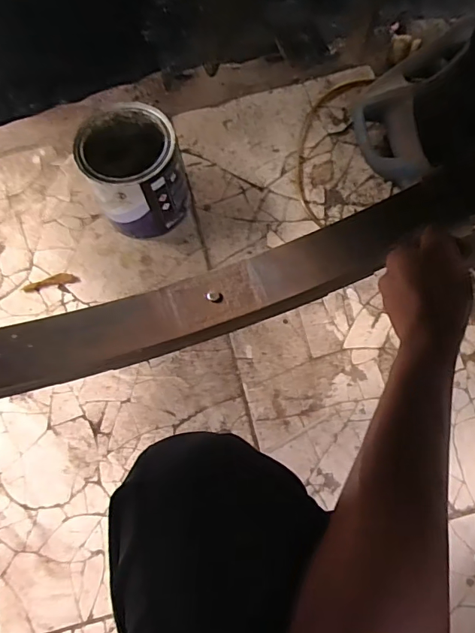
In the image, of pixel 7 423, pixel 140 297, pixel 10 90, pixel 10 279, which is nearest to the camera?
pixel 10 90

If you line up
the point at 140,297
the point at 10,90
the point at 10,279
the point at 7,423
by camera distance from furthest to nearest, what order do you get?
the point at 10,279 → the point at 7,423 → the point at 140,297 → the point at 10,90

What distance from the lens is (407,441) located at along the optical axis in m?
0.297

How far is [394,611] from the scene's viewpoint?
0.241 meters

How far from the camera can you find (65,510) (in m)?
0.650

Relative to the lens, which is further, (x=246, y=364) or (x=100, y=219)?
(x=100, y=219)

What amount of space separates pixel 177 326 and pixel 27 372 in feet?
0.484

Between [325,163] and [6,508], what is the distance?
2.405 ft

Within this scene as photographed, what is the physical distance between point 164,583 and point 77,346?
0.840 feet

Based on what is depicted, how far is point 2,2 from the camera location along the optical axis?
0.164m

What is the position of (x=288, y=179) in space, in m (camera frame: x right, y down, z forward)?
(0.089, -0.239, 0.812)

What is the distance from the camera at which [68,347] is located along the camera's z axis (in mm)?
456

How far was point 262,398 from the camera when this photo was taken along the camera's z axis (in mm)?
691

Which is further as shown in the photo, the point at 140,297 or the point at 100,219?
the point at 100,219

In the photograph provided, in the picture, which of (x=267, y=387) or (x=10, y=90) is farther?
(x=267, y=387)

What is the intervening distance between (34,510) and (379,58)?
3.059 feet

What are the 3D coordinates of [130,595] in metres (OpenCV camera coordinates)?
(-0.064, 0.167, 0.274)

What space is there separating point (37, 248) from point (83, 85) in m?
0.642

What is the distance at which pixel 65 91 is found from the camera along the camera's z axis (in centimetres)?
19.1

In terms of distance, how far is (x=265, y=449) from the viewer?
2.190ft

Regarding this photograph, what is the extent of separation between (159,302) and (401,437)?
0.926 ft

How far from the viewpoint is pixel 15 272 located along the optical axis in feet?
2.492

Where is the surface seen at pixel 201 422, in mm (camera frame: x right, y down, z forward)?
(-53, 158, 684)
